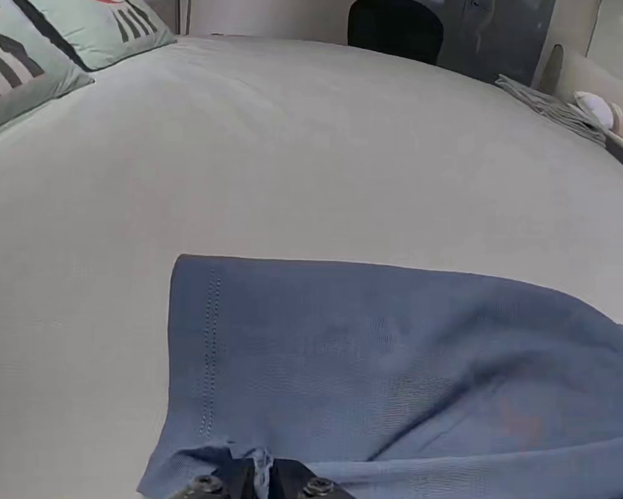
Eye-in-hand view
The camera sees pixel (x=375, y=398) at a depth of 6.2 inches.
Pixel (x=357, y=45) is at a depth of 64.5 inches.
Pixel (x=155, y=251) has a depth from the camera of 7.9 inches.
